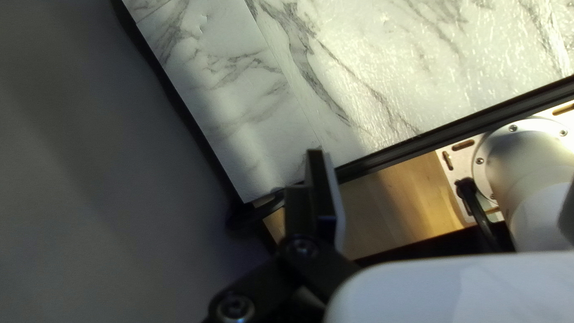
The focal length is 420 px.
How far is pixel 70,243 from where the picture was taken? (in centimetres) 41 centimetres
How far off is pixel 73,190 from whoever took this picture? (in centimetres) 44 centimetres
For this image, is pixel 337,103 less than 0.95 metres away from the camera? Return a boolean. true
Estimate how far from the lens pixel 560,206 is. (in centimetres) 15 centimetres
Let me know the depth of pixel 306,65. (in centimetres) 57 centimetres
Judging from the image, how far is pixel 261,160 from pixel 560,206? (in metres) 0.50 metres
